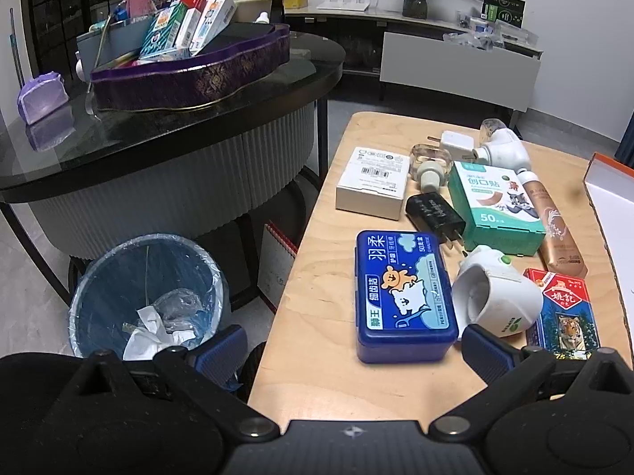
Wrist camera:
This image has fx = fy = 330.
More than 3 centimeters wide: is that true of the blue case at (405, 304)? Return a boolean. True
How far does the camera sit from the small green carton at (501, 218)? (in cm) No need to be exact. 26 centimeters, roughly.
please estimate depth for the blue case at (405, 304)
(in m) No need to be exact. Depth: 0.19 meters.
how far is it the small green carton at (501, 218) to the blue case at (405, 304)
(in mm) About 129 millimeters.
